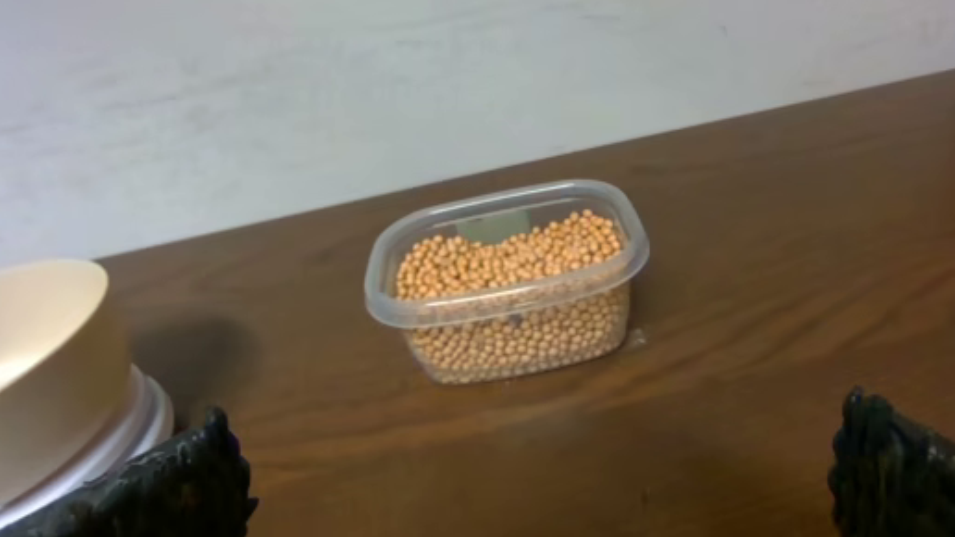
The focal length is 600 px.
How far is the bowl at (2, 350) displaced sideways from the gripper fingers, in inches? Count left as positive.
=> +12.5
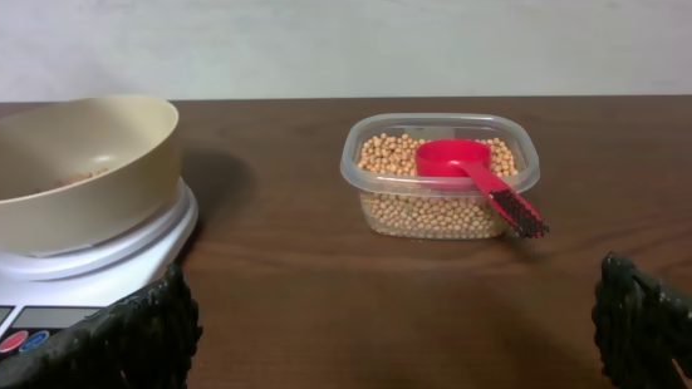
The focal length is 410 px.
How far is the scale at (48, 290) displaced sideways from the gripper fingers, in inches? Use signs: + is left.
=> +9.5
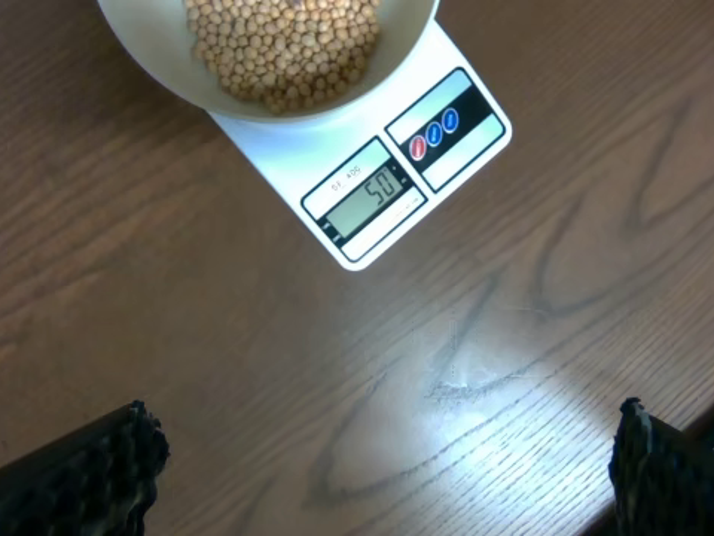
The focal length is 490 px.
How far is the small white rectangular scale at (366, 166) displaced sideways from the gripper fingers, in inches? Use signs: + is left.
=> +0.6
